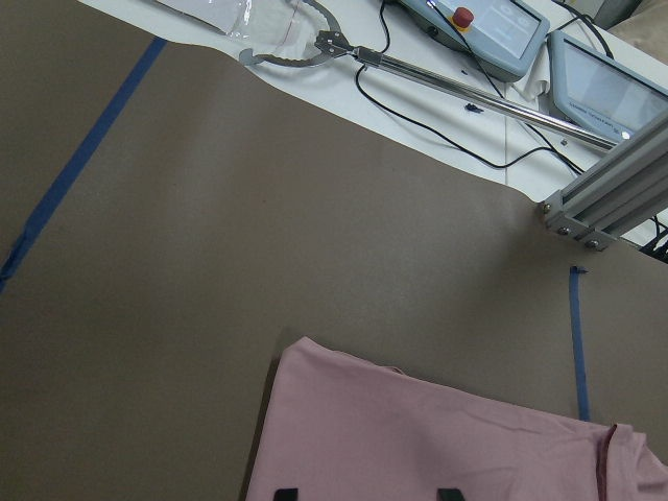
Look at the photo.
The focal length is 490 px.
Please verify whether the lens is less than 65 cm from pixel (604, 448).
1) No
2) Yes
2
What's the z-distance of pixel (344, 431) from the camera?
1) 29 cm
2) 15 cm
1
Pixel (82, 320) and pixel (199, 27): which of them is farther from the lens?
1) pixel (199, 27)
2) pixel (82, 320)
1
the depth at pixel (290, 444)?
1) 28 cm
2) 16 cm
1
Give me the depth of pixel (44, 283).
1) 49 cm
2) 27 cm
2
